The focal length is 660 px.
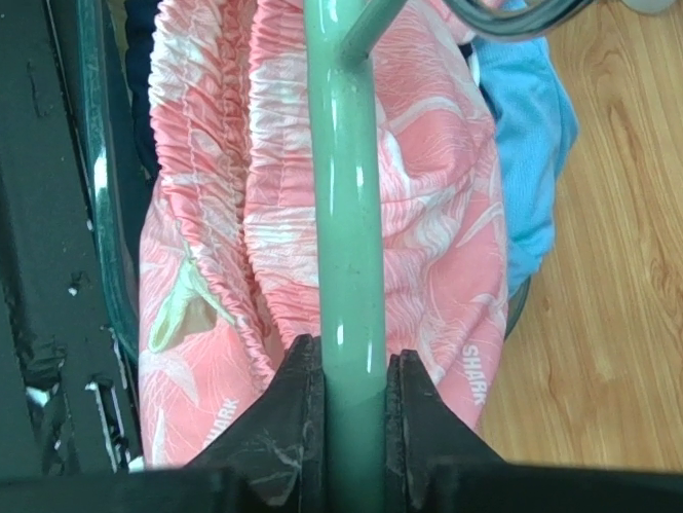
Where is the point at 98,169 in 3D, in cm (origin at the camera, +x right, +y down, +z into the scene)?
(-13.3, -4.8, 37.1)

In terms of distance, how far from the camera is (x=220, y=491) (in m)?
0.034

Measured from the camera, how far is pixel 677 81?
0.529 m

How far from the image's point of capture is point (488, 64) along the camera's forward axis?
0.391 metres

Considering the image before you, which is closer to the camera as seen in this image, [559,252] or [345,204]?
[345,204]

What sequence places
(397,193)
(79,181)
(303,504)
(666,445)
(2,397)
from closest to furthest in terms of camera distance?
(303,504), (397,193), (2,397), (79,181), (666,445)

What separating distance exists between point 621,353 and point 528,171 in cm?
19.1

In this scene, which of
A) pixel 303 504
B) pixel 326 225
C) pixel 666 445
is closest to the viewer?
pixel 303 504

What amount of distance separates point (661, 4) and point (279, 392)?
537 millimetres

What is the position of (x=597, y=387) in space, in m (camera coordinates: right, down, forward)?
(0.192, 0.098, 0.486)

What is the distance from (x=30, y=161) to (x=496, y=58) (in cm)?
30.5

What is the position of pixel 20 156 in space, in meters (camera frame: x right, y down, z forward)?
(-0.210, -0.065, 0.443)

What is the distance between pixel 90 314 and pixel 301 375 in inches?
14.18

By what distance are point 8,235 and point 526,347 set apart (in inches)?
14.29

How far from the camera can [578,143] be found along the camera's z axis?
1.669ft

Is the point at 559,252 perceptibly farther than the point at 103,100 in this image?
Yes

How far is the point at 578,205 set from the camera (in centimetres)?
50.2

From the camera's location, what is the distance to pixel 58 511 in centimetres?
3.3

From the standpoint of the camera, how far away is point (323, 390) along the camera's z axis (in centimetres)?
11.0

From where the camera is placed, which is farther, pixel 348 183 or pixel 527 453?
pixel 527 453

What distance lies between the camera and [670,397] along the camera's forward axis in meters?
0.493

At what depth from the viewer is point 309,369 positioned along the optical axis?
0.388 feet

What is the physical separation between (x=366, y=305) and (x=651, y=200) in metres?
0.467
